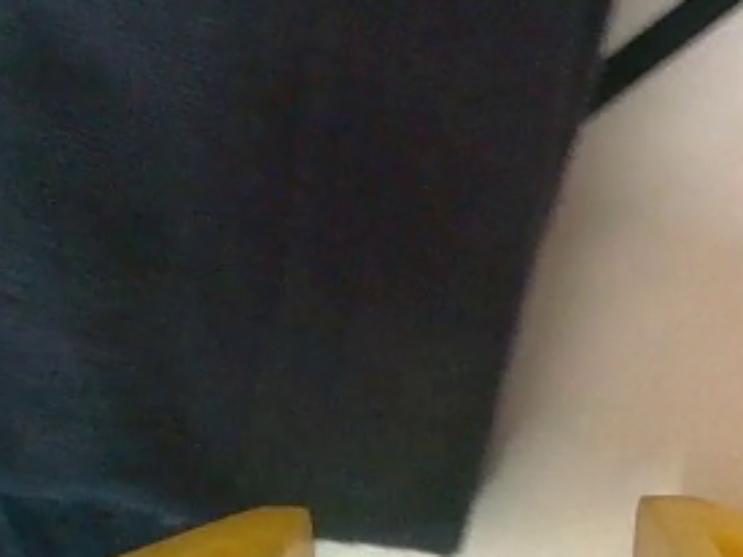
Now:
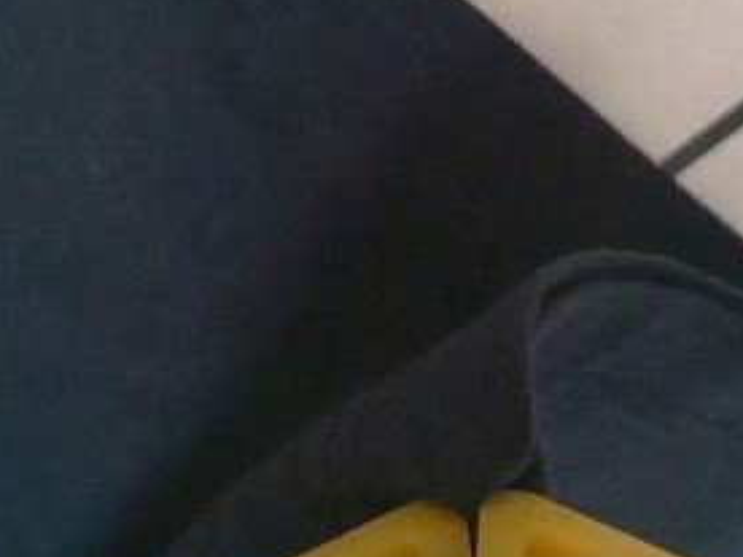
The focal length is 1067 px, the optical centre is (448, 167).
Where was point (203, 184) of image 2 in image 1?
out of view
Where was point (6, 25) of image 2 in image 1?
out of view
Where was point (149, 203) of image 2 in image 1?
out of view
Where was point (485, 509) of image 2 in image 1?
on the gripper
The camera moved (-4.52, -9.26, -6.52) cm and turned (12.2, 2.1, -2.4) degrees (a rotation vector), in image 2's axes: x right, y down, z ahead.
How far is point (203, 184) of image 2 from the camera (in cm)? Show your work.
In image 1: out of view, so can't triangulate
Estimated depth ~ 21.6 cm
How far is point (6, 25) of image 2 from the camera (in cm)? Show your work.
In image 1: out of view, so can't triangulate
Estimated depth ~ 23.7 cm
